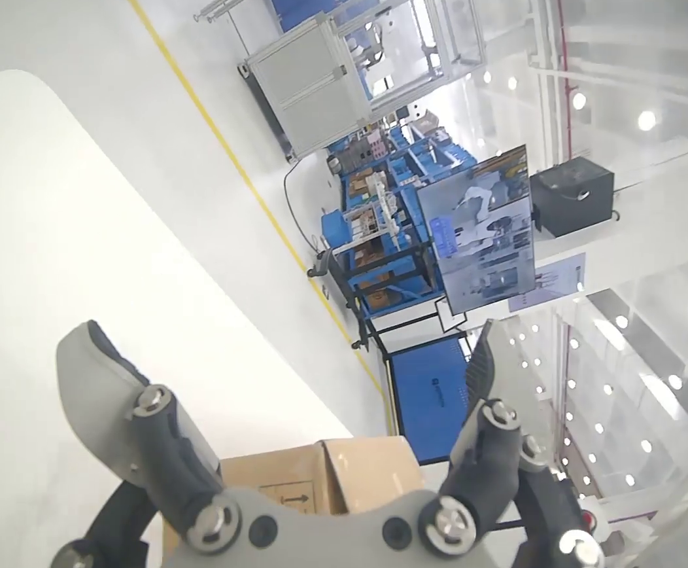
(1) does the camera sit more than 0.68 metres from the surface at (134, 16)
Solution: Yes.
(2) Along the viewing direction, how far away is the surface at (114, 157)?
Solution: 1.16 metres.
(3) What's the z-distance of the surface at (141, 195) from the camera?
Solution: 1.23 metres.
